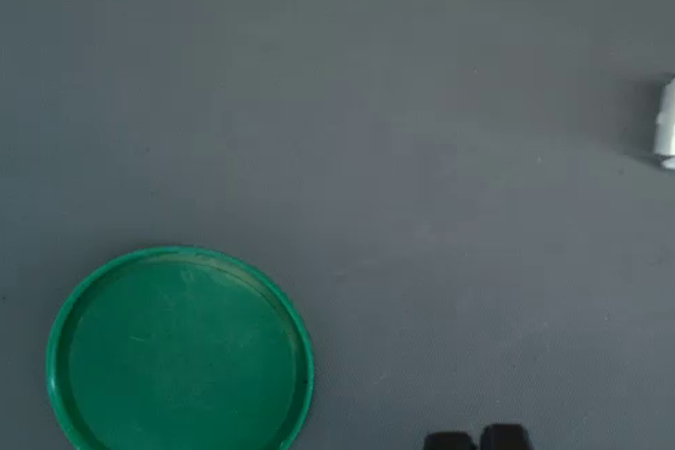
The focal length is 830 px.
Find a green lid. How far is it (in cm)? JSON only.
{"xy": [180, 357], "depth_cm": 28.6}
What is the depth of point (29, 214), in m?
0.282
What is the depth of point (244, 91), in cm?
27.7
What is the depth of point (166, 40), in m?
0.275
